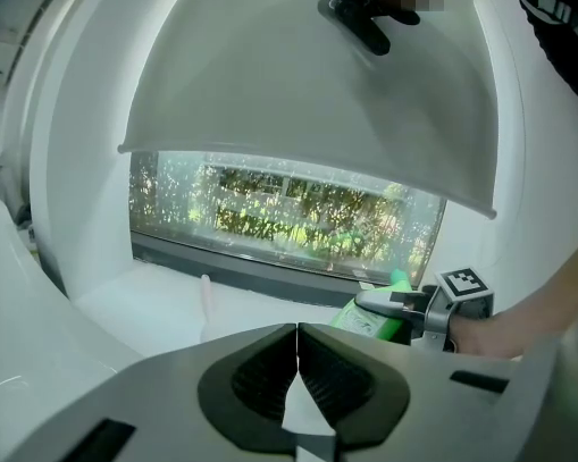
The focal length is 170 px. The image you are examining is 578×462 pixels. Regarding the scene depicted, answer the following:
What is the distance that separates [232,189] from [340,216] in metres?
0.411

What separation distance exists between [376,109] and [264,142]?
0.677ft

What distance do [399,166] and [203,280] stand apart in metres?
0.525

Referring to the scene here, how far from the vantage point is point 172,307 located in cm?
34.9

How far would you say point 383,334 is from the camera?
20.5 cm

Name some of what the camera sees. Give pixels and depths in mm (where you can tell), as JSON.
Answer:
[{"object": "dark sill", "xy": [240, 268], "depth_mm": 466}, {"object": "wide window", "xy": [286, 219]}]

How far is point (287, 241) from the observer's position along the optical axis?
0.624 m

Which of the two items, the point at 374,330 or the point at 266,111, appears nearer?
the point at 374,330

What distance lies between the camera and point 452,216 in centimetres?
43.8

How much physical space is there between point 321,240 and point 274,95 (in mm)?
466

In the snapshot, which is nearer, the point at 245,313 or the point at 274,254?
the point at 245,313

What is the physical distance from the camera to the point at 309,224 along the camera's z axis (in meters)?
0.615

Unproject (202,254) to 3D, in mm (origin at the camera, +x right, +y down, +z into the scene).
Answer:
(-265, 71, 494)

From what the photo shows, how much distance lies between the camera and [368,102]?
0.245 metres

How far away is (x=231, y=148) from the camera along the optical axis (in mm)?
293

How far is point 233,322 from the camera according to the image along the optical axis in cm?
34.4

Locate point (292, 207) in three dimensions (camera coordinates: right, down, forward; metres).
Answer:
(0.012, -0.087, 0.615)

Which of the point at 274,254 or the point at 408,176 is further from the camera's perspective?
the point at 274,254
